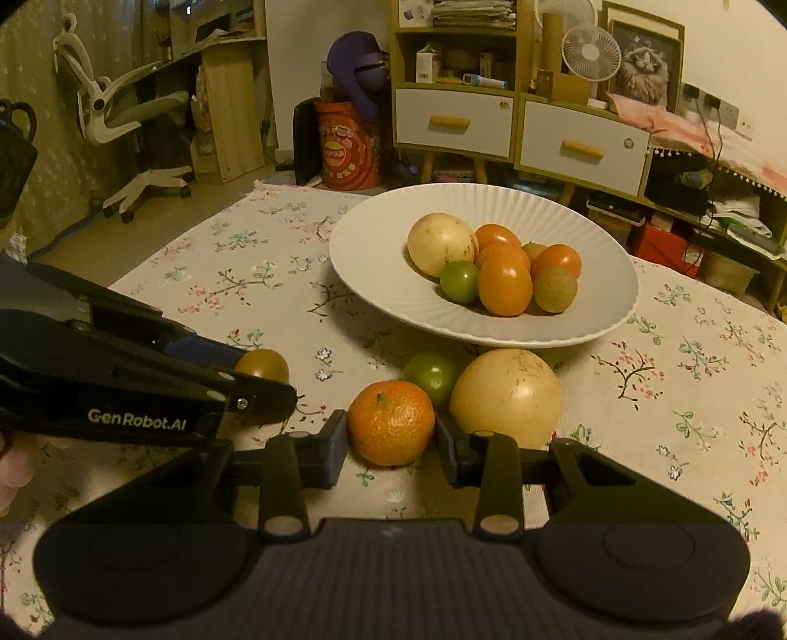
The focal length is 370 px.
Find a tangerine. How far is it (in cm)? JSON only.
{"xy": [390, 422], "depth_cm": 13.0}
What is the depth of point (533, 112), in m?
0.806
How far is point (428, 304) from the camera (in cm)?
21.2
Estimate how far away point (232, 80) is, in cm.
127.3
